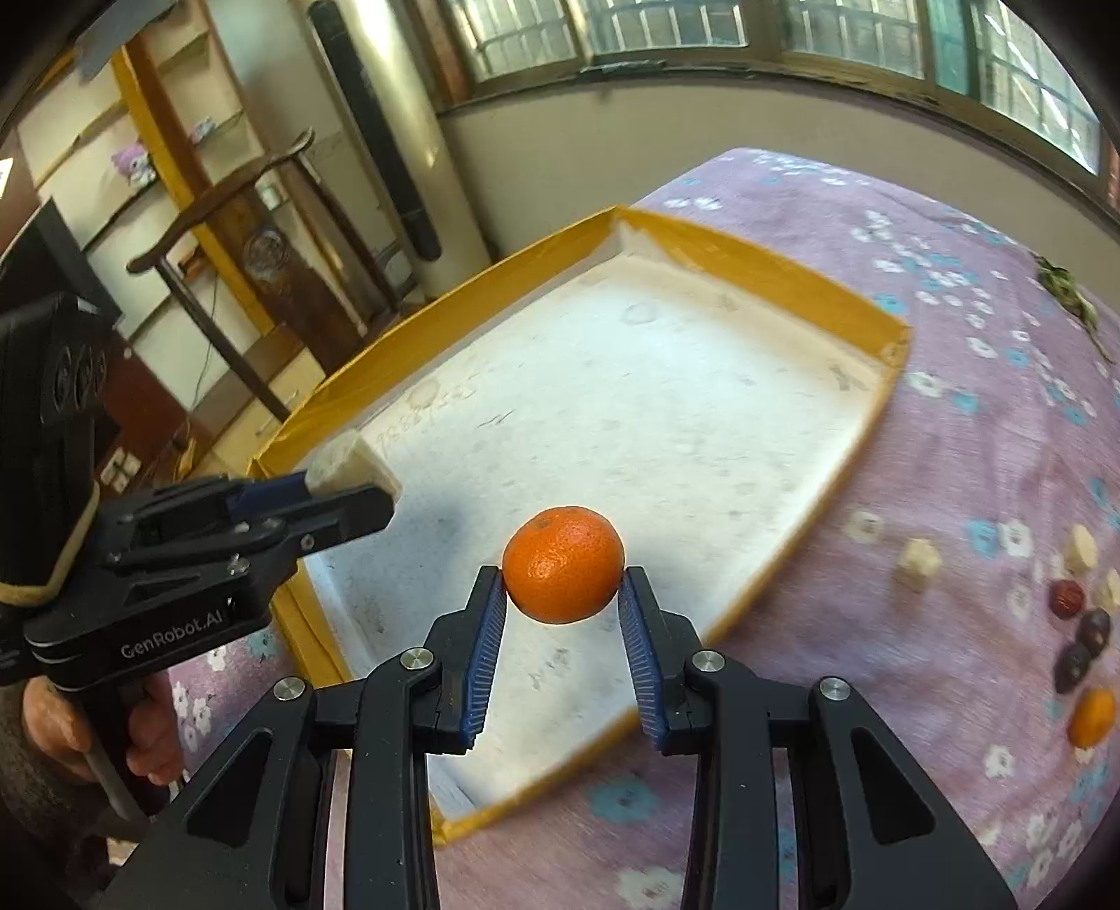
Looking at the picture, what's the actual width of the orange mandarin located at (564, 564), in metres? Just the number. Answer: 0.033
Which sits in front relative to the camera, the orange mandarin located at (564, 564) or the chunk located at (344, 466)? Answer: orange mandarin
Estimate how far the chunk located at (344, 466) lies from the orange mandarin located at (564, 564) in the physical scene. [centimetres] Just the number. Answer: 9.0
